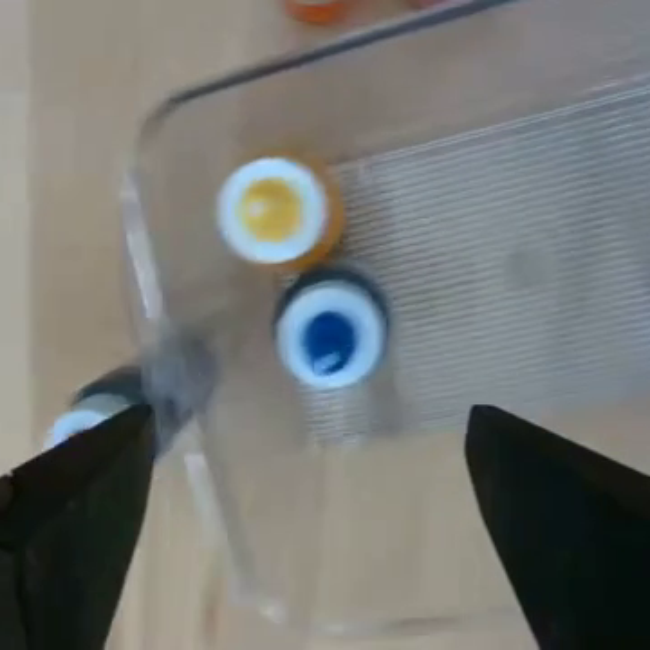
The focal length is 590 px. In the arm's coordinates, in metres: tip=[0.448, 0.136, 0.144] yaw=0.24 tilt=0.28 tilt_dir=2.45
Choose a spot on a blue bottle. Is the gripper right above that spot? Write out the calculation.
Blue bottle: pixel (329, 336)
Going straight down, the gripper lands at: (332, 378)
Error right in the image ≈ -0.001 m
Error up in the image ≈ 0.012 m
Image right, in the arm's axes = (cos(yaw), sin(yaw)) = (cos(0.24), sin(0.24)) = (0.971, 0.238)
Image up, in the arm's axes = (-sin(yaw), cos(yaw)) = (-0.238, 0.971)
Move = error right * image right + error up * image up = -0.001 * (0.971, 0.238) + 0.012 * (-0.238, 0.971) = (-0.004, 0.011) m
Goal = tip + move = (0.448, 0.136) + (-0.004, 0.011) = (0.444, 0.147) m
Distance to move = sqrt((-0.004)^2 + 0.011^2) = 0.012 m
Lined up (within 0.02 m)? 0.012 < 0.02, so yes
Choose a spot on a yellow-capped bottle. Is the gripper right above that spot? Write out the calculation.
Yellow-capped bottle: pixel (273, 210)
Going straight down, the gripper lands at: (332, 378)
Error right in the image ≈ -0.016 m
Error up in the image ≈ 0.044 m
Image right, in the arm's axes = (cos(yaw), sin(yaw)) = (cos(0.24), sin(0.24)) = (0.971, 0.238)
Image up, in the arm's axes = (-sin(yaw), cos(yaw)) = (-0.238, 0.971)
Move = error right * image right + error up * image up = -0.016 * (0.971, 0.238) + 0.044 * (-0.238, 0.971) = (-0.026, 0.039) m
Goal = tip + move = (0.448, 0.136) + (-0.026, 0.039) = (0.422, 0.175) m
Distance to move = sqrt((-0.026)^2 + 0.039^2) = 0.047 m
Lined up (within 0.02 m)? 0.047 >= 0.02, so no
